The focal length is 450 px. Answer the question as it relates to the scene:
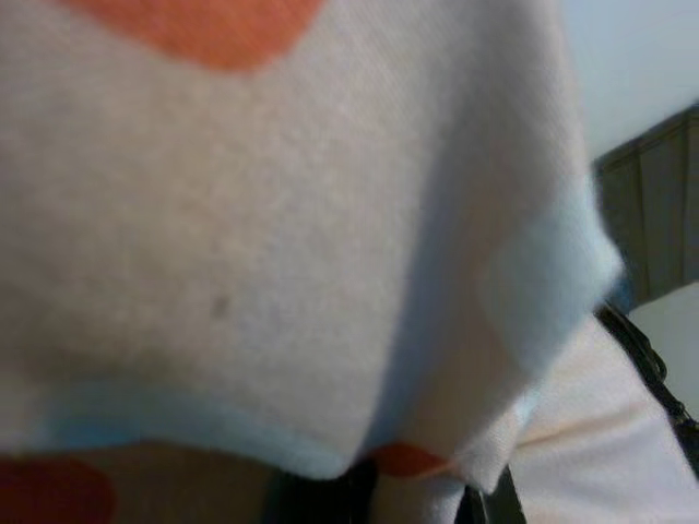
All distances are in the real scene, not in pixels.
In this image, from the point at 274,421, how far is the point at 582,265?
53 mm

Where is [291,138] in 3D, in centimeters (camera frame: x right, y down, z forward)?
(-0.9, -1.8, 6.2)

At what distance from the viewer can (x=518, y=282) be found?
6.8 centimetres

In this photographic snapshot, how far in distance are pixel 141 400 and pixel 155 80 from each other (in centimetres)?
4.5

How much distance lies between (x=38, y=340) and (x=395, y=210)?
0.176 feet

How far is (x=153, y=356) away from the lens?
0.06 m

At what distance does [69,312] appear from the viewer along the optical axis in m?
0.06

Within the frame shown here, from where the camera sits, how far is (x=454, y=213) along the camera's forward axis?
0.232 feet

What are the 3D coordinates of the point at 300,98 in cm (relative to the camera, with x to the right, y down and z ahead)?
(-0.7, -2.3, 6.2)

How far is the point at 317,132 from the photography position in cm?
6.3

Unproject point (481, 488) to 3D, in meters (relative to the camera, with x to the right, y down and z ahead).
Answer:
(0.019, 0.034, 0.065)

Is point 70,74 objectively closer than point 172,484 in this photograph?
Yes

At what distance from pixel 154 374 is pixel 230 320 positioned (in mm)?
13

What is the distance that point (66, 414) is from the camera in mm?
66

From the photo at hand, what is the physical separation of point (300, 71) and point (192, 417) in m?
0.05

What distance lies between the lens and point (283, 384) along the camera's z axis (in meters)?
0.07

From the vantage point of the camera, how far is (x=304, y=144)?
62mm

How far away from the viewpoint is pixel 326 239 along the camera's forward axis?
67mm

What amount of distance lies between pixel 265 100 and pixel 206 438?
0.05m
